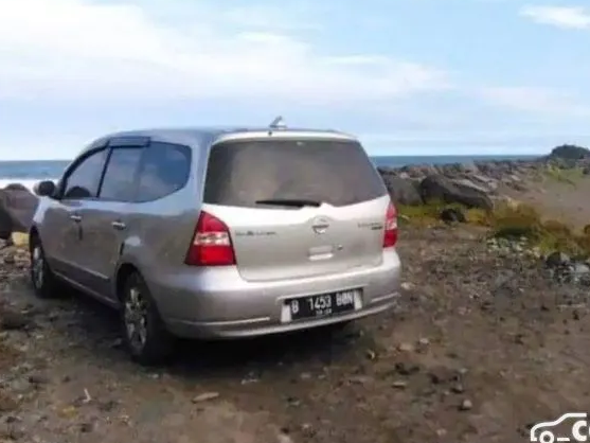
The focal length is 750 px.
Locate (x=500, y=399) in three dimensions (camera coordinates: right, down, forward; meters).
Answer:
(1.09, 0.94, 4.02)

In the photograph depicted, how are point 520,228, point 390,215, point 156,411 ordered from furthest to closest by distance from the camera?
point 520,228 > point 390,215 > point 156,411

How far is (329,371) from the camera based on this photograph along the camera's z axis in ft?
14.8

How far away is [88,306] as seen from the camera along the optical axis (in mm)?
6104

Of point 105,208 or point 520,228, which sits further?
point 520,228

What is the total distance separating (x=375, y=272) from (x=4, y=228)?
22.2ft

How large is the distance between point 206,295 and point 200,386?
1.99 ft

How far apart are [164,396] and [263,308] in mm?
725

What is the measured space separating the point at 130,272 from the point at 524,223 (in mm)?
5817

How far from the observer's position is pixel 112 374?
4.47 meters

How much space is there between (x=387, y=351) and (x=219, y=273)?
1417mm

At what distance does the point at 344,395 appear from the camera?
4138 millimetres

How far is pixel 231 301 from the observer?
4.02 m

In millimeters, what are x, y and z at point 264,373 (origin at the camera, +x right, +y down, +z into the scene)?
(-184, 909, 4484)

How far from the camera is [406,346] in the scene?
195 inches

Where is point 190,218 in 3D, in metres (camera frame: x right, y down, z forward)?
(-0.57, -0.01, 4.08)

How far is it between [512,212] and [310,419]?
690 centimetres

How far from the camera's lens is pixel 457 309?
5.77m

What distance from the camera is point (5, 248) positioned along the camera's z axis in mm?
9020

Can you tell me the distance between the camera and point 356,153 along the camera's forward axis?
15.3 feet

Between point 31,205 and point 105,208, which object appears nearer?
point 105,208

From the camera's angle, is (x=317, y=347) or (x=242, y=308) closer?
(x=242, y=308)

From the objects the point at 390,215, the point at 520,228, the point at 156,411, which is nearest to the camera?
the point at 156,411
